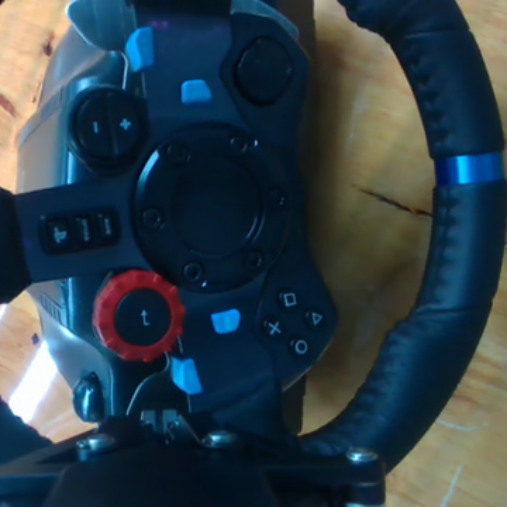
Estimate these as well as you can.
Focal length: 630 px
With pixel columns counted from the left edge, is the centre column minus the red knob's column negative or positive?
positive
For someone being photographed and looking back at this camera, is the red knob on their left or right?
right
